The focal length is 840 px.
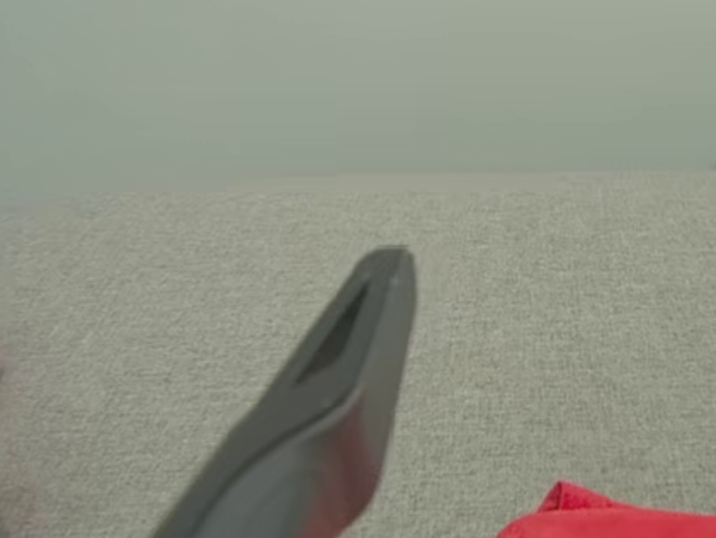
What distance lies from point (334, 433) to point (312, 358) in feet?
0.037

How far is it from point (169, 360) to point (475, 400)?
12.2 centimetres

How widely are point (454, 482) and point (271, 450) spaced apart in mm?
196

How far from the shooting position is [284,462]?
0.079 meters

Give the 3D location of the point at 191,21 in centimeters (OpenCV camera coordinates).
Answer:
(-13.6, -21.0, 73.8)

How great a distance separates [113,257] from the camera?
418 millimetres

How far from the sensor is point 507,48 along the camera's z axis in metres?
0.696

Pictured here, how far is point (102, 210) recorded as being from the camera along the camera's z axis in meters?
0.465

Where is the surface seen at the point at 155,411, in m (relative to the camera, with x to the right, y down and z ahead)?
(-0.069, 0.050, 0.319)

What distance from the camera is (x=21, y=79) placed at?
2.622 feet

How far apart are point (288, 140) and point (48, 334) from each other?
17.45 inches

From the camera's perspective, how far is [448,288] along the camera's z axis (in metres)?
0.349

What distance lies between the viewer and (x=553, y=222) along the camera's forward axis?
387 millimetres

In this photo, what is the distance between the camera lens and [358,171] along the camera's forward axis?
0.779 metres

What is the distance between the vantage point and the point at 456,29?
0.694m

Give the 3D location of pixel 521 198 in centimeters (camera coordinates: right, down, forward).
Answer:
(8.2, -3.6, 41.2)
